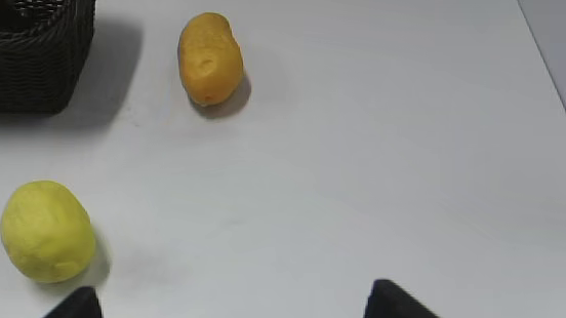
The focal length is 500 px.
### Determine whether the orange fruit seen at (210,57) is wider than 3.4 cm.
Yes

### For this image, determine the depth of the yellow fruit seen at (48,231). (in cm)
35.6

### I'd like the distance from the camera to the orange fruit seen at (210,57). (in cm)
48.3

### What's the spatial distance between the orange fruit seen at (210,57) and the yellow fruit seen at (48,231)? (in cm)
23.3

